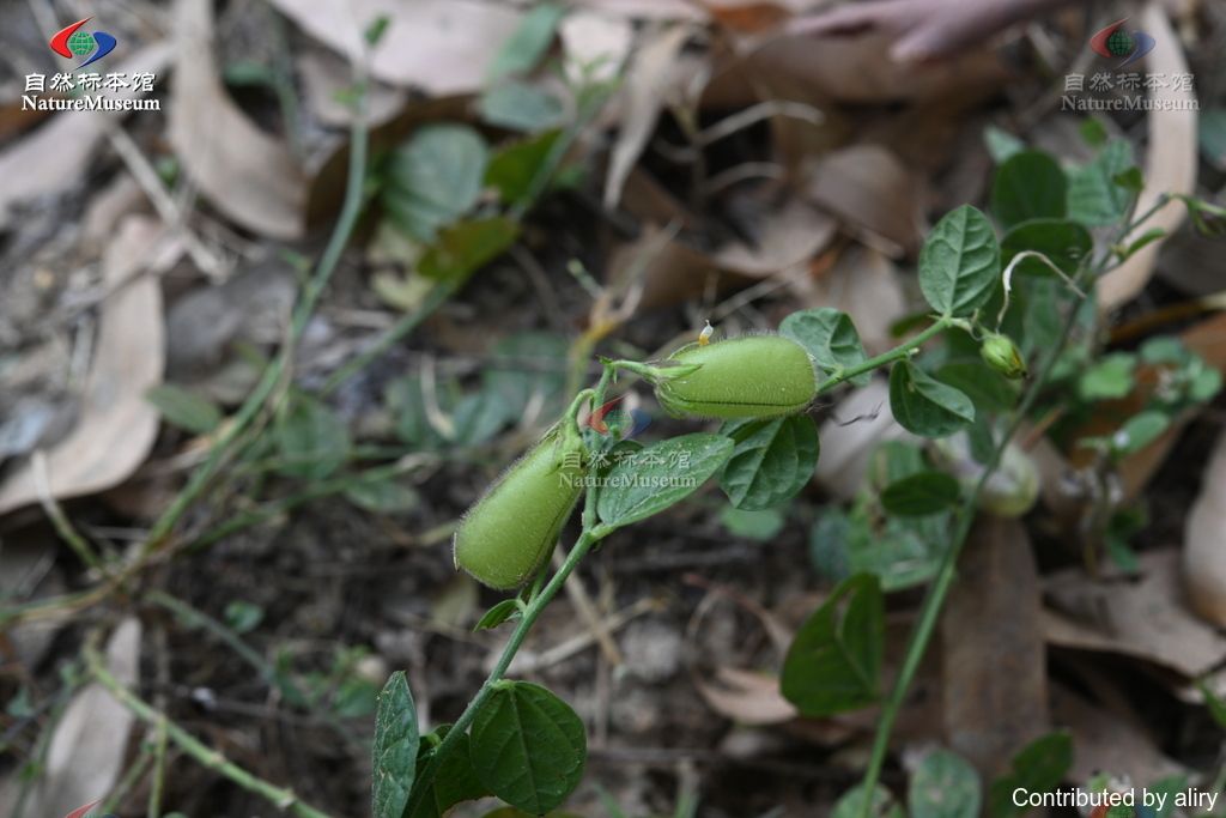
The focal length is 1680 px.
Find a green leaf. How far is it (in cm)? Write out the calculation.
Pixel: (838, 652)
Edges: (809, 715), (872, 575)
Size in pixels = sqrt((872 - 809)**2 + (715 - 575)**2) = 154 px
True size ~ 3.1 cm
Depth = focal length * true size / size in pixels = 1680 * 3.1 / 154 = 33.8 cm
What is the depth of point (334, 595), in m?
0.41
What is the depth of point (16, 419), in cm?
43.8
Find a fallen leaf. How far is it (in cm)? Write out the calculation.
Pixel: (994, 649)
Edges: (991, 776), (997, 519)
Size in pixels = sqrt((997 - 991)**2 + (776 - 519)**2) = 257 px
True size ~ 5.7 cm
Depth = focal length * true size / size in pixels = 1680 * 5.7 / 257 = 37.3 cm
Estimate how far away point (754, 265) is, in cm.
44.4
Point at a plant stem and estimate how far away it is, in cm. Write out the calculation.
Pixel: (950, 576)
Edges: (861, 816), (1078, 301)
Size in pixels = sqrt((1078 - 861)**2 + (816 - 301)**2) = 559 px
True size ~ 11.4 cm
Depth = focal length * true size / size in pixels = 1680 * 11.4 / 559 = 34.3 cm
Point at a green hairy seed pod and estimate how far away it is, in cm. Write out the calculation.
Pixel: (522, 513)
Edges: (475, 577), (577, 432)
Size in pixels = sqrt((577 - 475)**2 + (577 - 432)**2) = 177 px
True size ~ 3.0 cm
Depth = focal length * true size / size in pixels = 1680 * 3.0 / 177 = 28.5 cm
